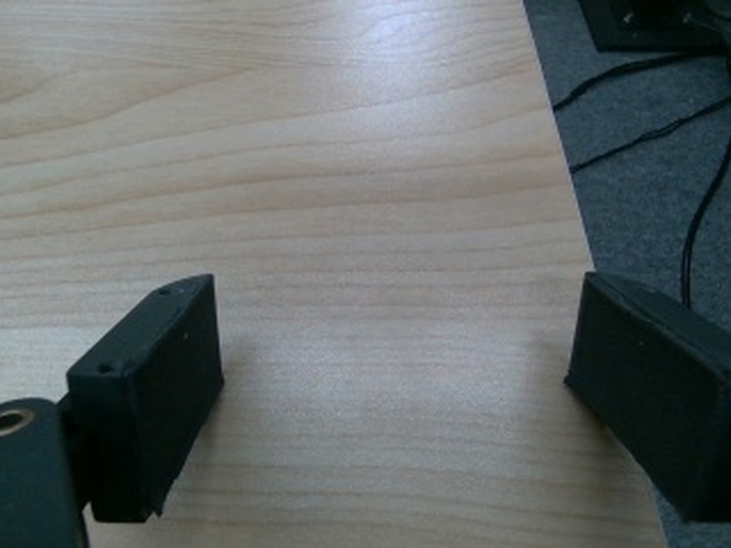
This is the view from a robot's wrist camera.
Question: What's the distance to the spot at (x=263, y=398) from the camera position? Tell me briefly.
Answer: About 102 mm from the camera.

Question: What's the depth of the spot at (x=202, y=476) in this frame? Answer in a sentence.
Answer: The spot at (x=202, y=476) sits about 94 mm away.

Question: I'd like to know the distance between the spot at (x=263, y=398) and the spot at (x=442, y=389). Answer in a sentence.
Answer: They're about 37 mm apart.

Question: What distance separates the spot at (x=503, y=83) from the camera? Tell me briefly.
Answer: Close to 148 mm.

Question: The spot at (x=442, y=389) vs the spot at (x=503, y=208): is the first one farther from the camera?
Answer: No

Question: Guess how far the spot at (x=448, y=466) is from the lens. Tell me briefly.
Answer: Approximately 96 mm.

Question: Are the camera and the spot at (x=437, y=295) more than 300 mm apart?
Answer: No

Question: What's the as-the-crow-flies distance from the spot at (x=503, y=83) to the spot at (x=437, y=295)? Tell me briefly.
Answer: approx 74 mm

